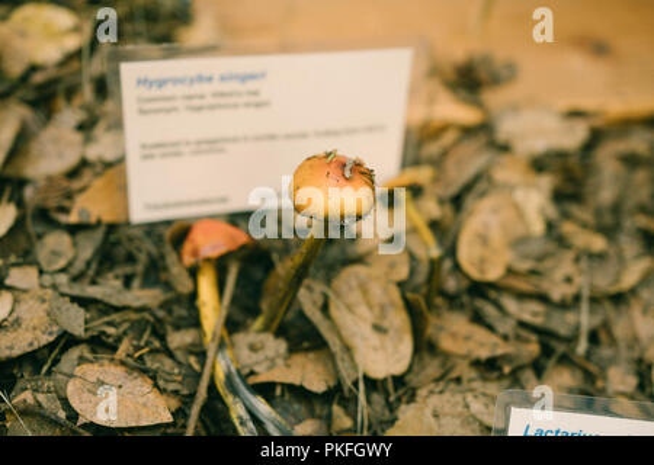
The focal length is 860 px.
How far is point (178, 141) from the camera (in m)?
0.31
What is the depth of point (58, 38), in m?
0.35
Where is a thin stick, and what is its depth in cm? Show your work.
Position in the image: (212, 349)
Edge pixels: (189, 435), (236, 260)
Size in pixels = sqrt((236 - 189)^2 + (435 - 260)^2) = 181 px
Actual size: about 5.6 cm
Distance from the camera = focal length * actual size / size in pixels = 860 * 5.6 / 181 = 26.6 cm
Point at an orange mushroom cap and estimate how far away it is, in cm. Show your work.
Position in the image: (333, 188)
Edge pixels: (292, 185), (374, 191)
Size in pixels = sqrt((374 - 292)^2 + (191 - 185)^2) = 82 px
Actual size: about 2.3 cm
Distance from the camera = focal length * actual size / size in pixels = 860 * 2.3 / 82 = 24.1 cm
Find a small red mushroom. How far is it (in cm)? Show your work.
Position in the image: (212, 321)
Edge pixels: (202, 220), (244, 435)
Size in pixels = sqrt((244 - 202)^2 + (435 - 220)^2) = 219 px
Actual size: about 7.3 cm
Distance from the camera = focal length * actual size / size in pixels = 860 * 7.3 / 219 = 28.7 cm
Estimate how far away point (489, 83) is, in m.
0.40
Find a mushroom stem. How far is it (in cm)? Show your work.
Position in the image: (227, 362)
Edge pixels: (199, 263), (256, 435)
Size in pixels = sqrt((256 - 199)^2 + (435 - 263)^2) = 181 px
Actual size: about 5.8 cm
Distance from the camera = focal length * actual size / size in pixels = 860 * 5.8 / 181 = 27.6 cm
